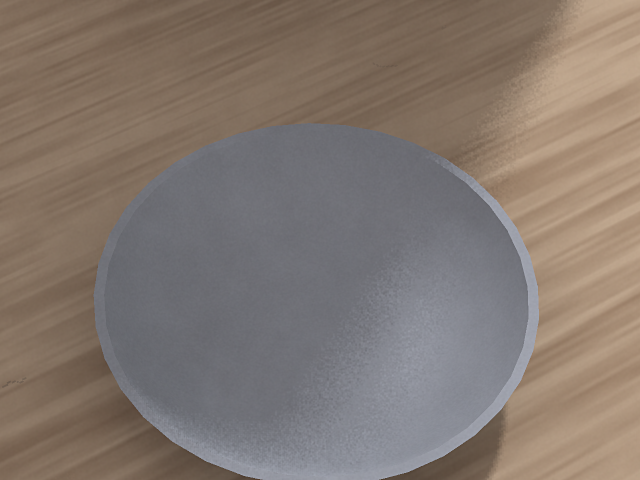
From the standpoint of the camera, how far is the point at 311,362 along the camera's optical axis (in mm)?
510

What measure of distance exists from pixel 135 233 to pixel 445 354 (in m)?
0.098

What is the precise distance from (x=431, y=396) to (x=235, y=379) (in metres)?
0.057

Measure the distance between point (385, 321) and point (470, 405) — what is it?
0.145 ft

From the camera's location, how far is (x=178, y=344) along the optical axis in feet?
1.674

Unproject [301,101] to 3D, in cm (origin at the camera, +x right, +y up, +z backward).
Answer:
(-0.6, 4.6, -57.7)

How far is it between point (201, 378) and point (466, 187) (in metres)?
0.099

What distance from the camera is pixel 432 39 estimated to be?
0.596 m

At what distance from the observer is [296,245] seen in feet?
1.758

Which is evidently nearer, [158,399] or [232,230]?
[158,399]

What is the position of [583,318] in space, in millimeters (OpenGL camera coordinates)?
(80, -24, -527)

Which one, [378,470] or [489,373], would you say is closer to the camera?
[378,470]

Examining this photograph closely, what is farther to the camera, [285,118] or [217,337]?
[285,118]

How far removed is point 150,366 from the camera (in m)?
0.497

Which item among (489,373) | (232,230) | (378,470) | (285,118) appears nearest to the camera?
(378,470)

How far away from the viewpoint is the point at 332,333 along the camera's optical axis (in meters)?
0.516

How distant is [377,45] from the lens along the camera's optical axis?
594mm

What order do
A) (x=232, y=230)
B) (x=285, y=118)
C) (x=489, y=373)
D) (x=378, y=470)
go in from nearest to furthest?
(x=378, y=470)
(x=489, y=373)
(x=232, y=230)
(x=285, y=118)

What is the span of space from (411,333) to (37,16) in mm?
181

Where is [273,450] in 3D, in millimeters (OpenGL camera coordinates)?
(-13, -59, -486)

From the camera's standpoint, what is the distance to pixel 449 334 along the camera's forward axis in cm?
51.5

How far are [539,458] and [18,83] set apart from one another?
215 millimetres

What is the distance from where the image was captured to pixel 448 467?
494mm
